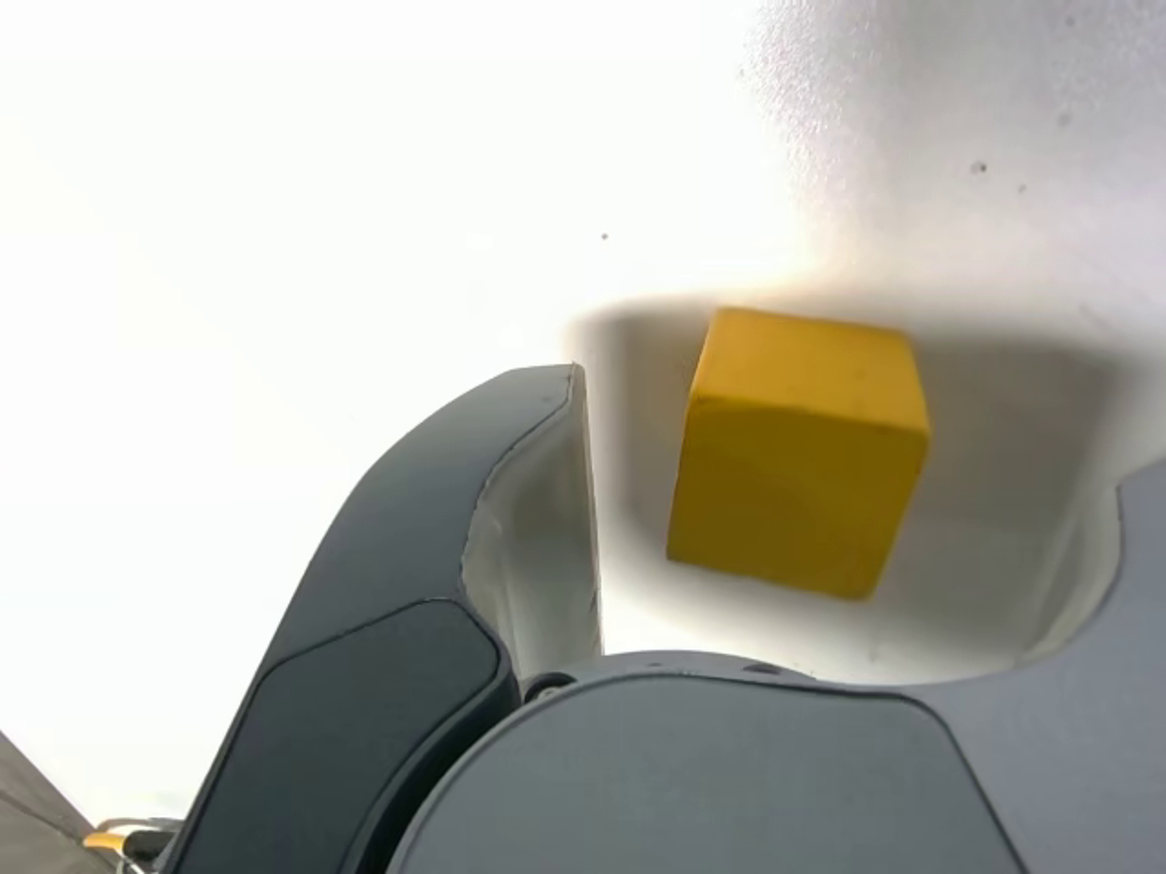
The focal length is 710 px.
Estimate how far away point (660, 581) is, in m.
0.20
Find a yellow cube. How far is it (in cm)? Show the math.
Pixel: (808, 432)
Edges: (685, 424), (919, 474)
Apparent size = √((919 − 685)² + (474 − 424)²) = 239 px
True size ≈ 3.8 cm
Depth = focal length × true size / apparent size = 710 × 3.8 / 239 = 11.3 cm
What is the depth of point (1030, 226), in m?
0.13
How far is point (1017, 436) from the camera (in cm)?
15.1
